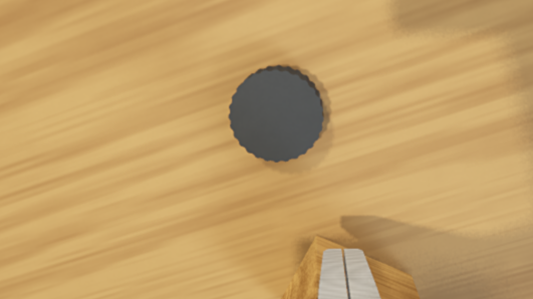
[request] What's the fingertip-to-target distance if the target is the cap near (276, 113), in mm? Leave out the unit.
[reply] 51
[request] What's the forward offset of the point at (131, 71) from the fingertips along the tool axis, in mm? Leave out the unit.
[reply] 30
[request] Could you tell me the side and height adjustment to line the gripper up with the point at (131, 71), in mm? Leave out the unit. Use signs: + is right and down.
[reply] [-72, -55]
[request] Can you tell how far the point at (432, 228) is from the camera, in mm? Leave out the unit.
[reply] 156
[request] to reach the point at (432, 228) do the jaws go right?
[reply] yes
